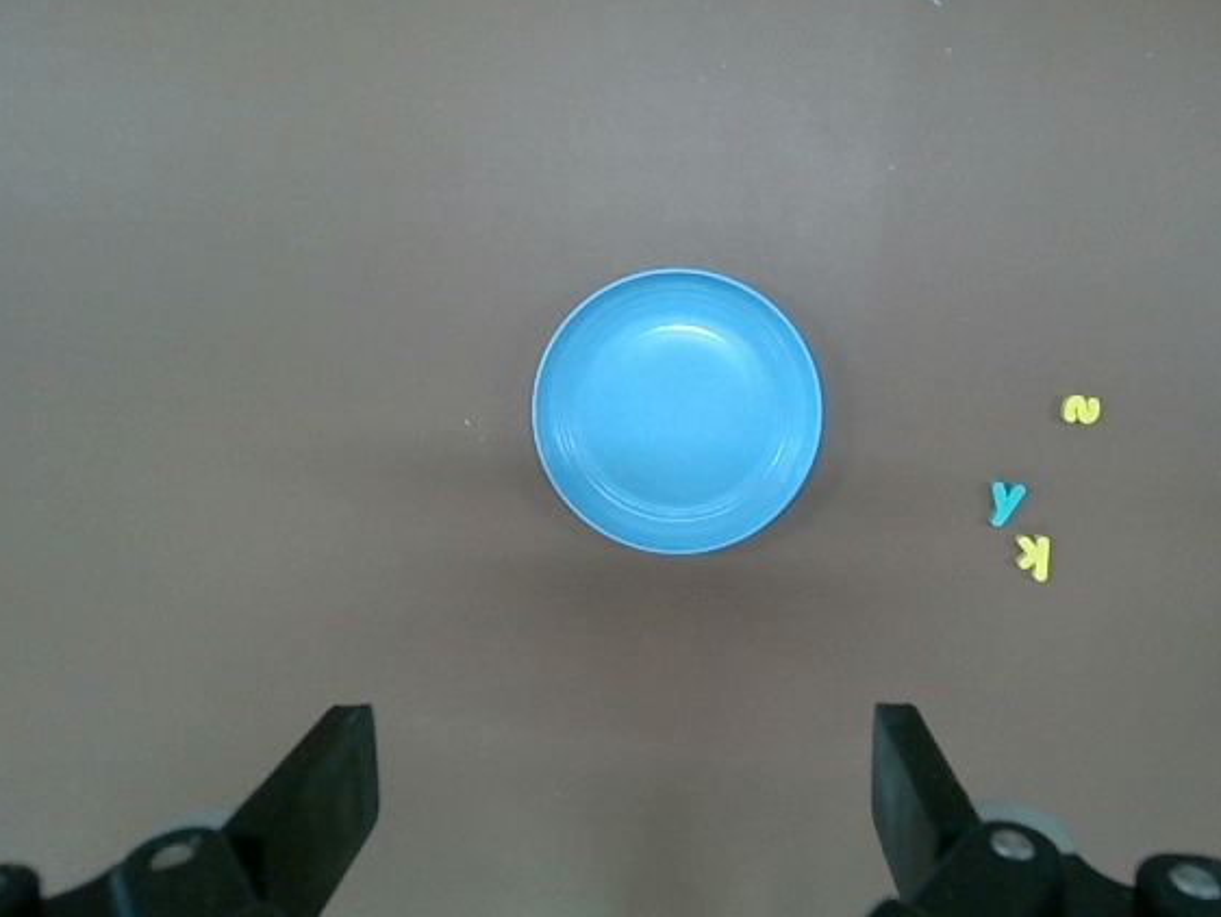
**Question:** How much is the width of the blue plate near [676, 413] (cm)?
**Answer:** Just about 19.8 cm.

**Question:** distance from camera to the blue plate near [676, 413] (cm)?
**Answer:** Somewhere near 59.6 cm.

